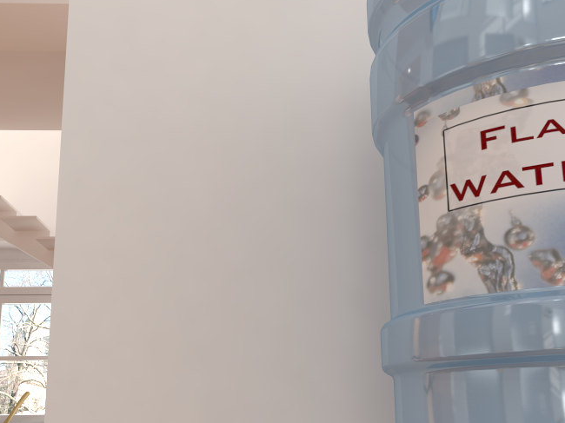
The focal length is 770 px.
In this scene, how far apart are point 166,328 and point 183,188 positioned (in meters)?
0.18

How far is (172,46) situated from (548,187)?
23.9 inches

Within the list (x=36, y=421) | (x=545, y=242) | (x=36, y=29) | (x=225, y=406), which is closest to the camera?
(x=545, y=242)

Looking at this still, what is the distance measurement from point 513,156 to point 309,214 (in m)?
0.42

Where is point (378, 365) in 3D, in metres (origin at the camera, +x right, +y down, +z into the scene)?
(0.12, 0.19, 0.92)

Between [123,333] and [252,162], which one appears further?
[252,162]

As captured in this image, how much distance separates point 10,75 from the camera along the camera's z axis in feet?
17.7

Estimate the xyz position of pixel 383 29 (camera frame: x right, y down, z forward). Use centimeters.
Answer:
(10, -17, 74)

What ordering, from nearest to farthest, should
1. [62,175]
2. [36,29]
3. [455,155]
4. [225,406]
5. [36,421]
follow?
[455,155], [225,406], [62,175], [36,29], [36,421]

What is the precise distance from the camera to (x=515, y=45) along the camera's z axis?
0.59 meters

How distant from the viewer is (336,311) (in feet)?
3.08

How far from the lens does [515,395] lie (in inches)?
21.3

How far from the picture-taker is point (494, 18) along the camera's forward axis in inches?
23.6

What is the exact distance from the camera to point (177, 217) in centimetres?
96

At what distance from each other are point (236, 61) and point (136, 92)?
0.14 m

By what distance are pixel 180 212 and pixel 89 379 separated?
0.23 m

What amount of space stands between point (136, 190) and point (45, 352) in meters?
8.82

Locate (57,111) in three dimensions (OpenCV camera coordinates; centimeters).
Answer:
(-175, -78, 605)

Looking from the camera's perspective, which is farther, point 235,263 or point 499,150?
point 235,263

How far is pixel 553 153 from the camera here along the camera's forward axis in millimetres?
563

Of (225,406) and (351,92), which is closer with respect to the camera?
(225,406)

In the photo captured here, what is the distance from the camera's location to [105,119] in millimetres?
990

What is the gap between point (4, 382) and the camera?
29.8 feet
